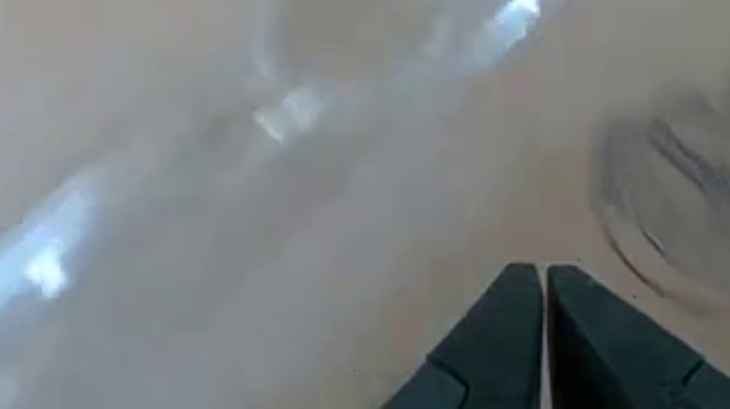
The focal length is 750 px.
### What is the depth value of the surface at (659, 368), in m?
0.069 metres.

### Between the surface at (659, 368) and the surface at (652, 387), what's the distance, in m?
0.004 metres.

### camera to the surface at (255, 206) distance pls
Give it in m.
0.161 metres.

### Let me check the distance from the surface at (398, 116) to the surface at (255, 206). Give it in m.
0.035 metres.

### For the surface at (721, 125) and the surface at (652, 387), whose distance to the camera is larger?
The surface at (721, 125).

